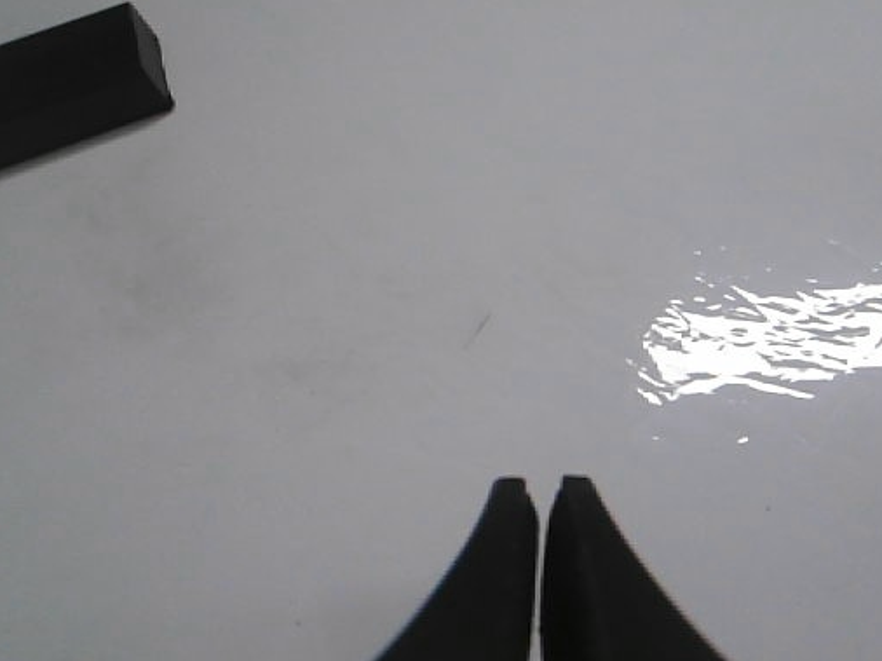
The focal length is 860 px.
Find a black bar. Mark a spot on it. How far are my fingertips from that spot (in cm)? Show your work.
Where the fingertips would meet: pixel (538, 539), depth: about 11.6 cm
Black bar: pixel (70, 82), depth: about 39.6 cm
Ahead = object depth - fingertip depth = 39.6 - 11.6 = 28.0 cm
Right of the fingertips: about -21.4 cm
Down from the fingertips: about -13.0 cm
Straight-line distance = sqrt(ahead^2 + right^2 + down^2) = sqrt(28.0^2 + (-21.4)^2 + (-13.0)^2) = 37.6 cm
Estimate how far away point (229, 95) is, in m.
0.414
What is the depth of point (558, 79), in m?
0.395
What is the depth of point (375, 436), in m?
0.322
